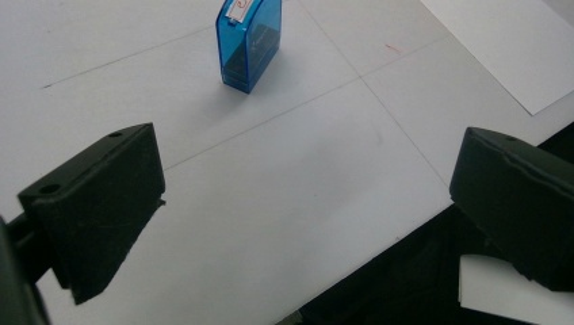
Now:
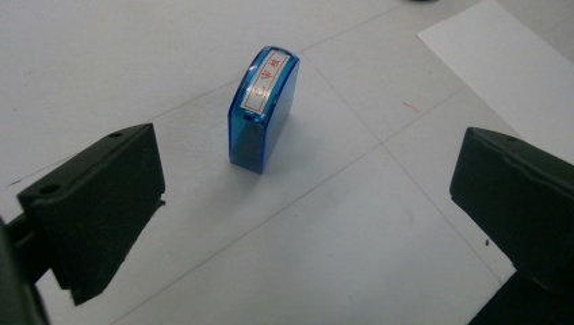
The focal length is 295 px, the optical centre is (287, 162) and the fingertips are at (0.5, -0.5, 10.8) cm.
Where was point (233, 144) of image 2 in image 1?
[224, 61]
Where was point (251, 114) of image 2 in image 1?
[233, 22]
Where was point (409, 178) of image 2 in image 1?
[383, 107]
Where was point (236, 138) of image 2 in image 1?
[226, 57]
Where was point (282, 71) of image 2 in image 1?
out of view
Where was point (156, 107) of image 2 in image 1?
[164, 36]
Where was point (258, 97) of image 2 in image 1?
[241, 8]
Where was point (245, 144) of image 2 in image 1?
[236, 65]
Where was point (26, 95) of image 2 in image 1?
[57, 21]
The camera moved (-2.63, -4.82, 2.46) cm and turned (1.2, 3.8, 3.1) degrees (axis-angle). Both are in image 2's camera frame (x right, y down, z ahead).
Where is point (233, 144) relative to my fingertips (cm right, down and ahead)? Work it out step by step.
Same point in image 1: (224, 61)
Lens distortion: small
With the camera's turn undone = (224, 61) rotated by (-1.2, -3.8, -3.1) degrees = (198, 70)
Shift in y = 70 - 144 = -74 px
Pixels from centre = 70 - 162 = -92 px
Depth = (focal length * move down - pixels from centre * move ahead) / shift = (295 * (-4.82) - (-92) * 2.46) / (-74) = (-1421.9 - (-226.32)) / (-74) = -1195.58 / (-74) = 16.2 cm
Right of the camera = (x - centre x) * depth / focal length = (233 - 287) * 16.2 / 295 = -3.0 cm
Down from the camera = (y - centre y) * depth / focal length = (144 - 162) * 16.2 / 295 = -1.0 cm
Offset = (right, down, depth) - fingertips = (-3.0, -1.0, 16.2) - (0.5, -0.5, 10.8) = (-3.5, -0.5, 5.4) cm
Between the fingers? no
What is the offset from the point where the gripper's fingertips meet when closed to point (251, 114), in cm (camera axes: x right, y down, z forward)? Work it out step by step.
Same point in image 1: (233, 22)
Lens distortion: small
With the camera's turn undone = (233, 22) rotated by (-1.2, -3.8, -3.1) degrees = (206, 31)
Shift in y = 31 - 114 = -83 px
Pixels from centre = 31 - 162 = -131 px
Depth = (focal length * move down - pixels from centre * move ahead) / shift = (295 * (-4.82) - (-131) * 2.46) / (-83) = (-1421.9 - (-322.26)) / (-83) = -1099.64 / (-83) = 13.2 cm
Right of the camera = (x - centre x) * depth / focal length = (251 - 287) * 13.2 / 295 = -1.6 cm
Down from the camera = (y - centre y) * depth / focal length = (114 - 162) * 13.2 / 295 = -2.1 cm
Offset = (right, down, depth) - fingertips = (-1.6, -2.1, 13.2) - (0.5, -0.5, 10.8) = (-2.1, -1.6, 2.4) cm
Between the fingers? no
